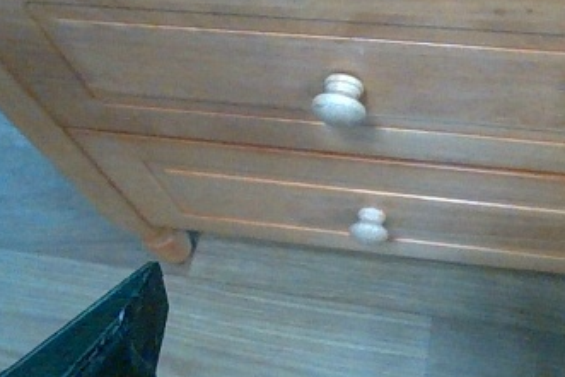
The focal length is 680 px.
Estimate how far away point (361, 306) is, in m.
0.599
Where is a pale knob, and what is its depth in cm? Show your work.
Location: (338, 108)
Edge pixels: (339, 74), (339, 125)
Span in the image = 125 - 74 = 51 px
Real span ≈ 2.3 cm
Depth = focal length · real span / span in the image = 680 · 2.3 / 51 = 30.7 cm
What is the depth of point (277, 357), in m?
0.582
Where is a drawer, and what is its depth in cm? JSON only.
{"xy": [441, 214], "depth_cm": 42.9}
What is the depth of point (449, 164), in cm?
37.5
